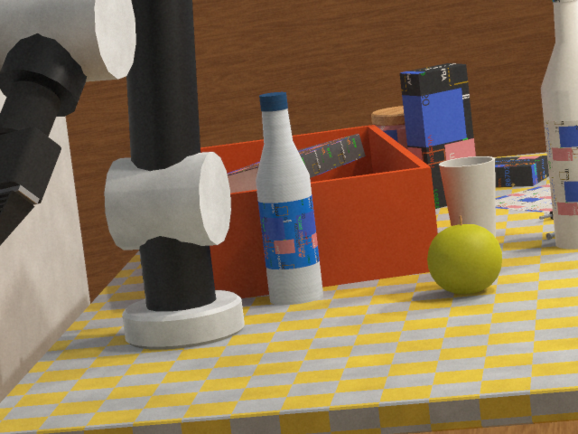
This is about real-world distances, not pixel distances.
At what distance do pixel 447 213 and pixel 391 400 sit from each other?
913mm

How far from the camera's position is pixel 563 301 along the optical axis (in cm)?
244.0

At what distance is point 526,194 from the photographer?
10.110 ft

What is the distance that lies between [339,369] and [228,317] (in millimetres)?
219

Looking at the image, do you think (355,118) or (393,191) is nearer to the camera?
(393,191)

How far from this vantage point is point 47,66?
205.8 cm

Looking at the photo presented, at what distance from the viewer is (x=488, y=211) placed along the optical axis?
2.699 meters

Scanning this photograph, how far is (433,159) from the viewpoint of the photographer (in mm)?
3047

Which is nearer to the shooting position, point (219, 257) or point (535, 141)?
point (219, 257)

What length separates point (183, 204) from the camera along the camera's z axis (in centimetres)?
240.9

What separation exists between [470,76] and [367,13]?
1.064 ft

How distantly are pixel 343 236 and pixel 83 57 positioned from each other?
25.44 inches

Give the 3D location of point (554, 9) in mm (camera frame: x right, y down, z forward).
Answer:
(305, -238, 2676)

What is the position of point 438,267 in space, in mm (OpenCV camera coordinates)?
(160, 54, 2503)

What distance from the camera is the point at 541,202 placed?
9.876ft

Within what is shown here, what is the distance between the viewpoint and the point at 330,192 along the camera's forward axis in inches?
103.77

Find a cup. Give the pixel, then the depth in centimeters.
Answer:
(470, 191), 268.7 centimeters

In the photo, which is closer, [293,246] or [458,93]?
[293,246]
